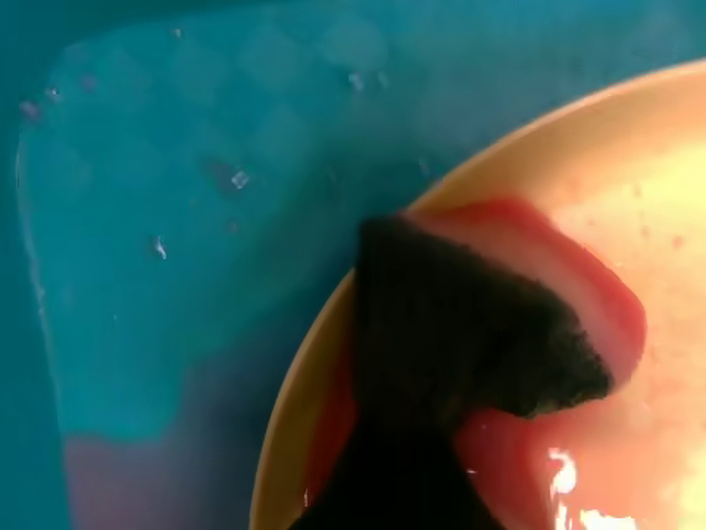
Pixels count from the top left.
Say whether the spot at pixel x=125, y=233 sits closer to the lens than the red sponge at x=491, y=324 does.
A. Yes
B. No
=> B. No
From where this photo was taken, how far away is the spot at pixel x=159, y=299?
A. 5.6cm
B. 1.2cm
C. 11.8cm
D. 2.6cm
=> C. 11.8cm
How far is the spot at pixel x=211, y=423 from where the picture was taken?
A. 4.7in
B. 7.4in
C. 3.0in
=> A. 4.7in
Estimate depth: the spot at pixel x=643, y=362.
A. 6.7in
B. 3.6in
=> B. 3.6in
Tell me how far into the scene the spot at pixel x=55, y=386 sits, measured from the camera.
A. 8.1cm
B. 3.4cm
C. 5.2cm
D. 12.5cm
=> D. 12.5cm
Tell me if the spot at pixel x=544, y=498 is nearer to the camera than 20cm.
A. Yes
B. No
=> A. Yes
